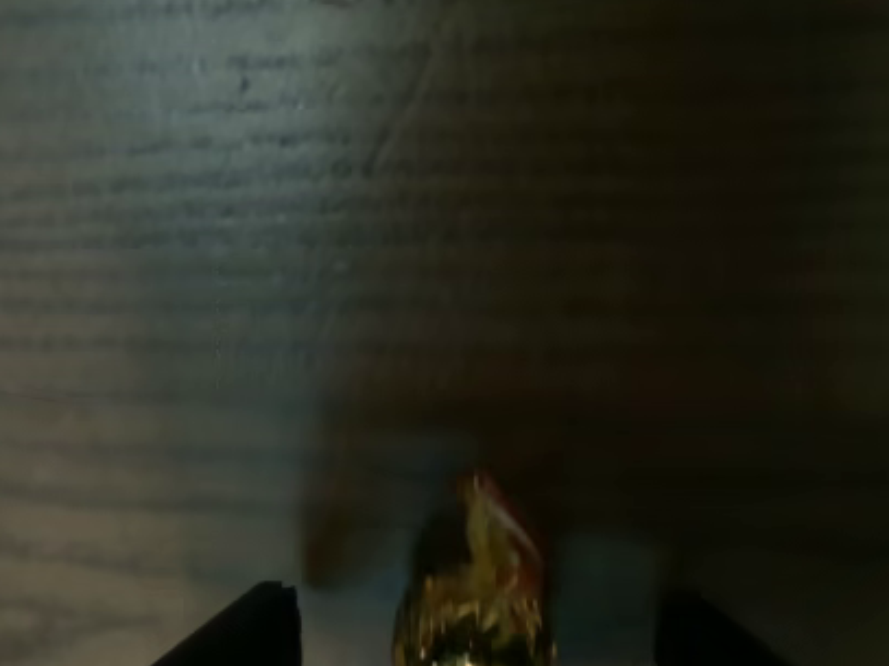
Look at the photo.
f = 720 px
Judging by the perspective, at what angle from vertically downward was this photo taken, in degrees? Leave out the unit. 21
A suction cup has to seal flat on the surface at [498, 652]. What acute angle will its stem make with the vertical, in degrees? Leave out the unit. 45
